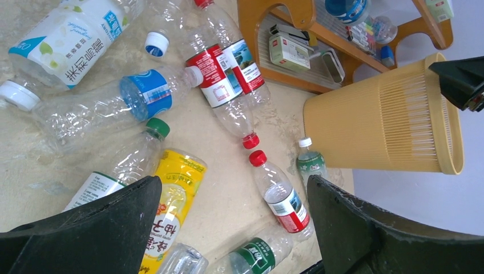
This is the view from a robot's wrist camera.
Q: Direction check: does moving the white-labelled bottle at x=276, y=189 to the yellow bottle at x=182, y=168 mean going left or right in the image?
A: left
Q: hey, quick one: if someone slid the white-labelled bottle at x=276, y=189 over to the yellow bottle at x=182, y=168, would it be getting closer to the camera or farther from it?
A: closer
